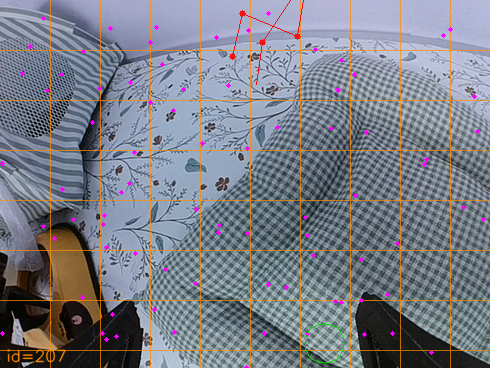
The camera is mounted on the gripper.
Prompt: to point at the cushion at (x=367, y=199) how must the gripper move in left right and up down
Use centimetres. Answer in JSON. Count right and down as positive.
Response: {"right_cm": 8.6, "down_cm": -0.3}

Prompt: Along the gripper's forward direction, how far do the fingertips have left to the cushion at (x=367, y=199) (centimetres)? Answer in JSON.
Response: {"answer_cm": 8.8}

